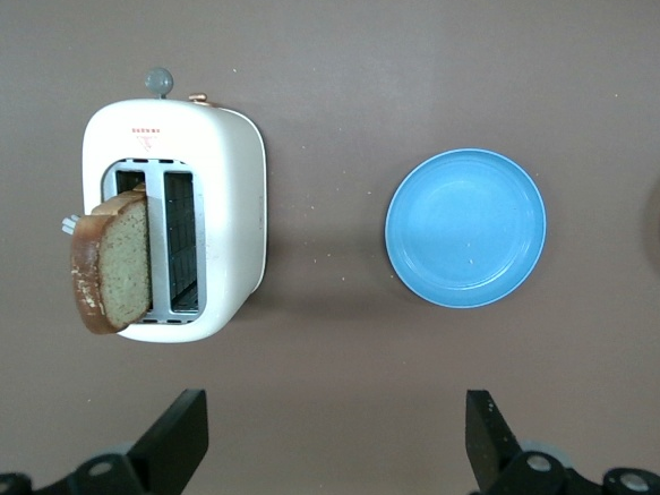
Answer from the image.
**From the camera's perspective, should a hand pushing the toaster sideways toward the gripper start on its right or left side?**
left

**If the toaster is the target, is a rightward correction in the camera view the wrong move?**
yes

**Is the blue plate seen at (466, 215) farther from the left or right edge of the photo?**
left

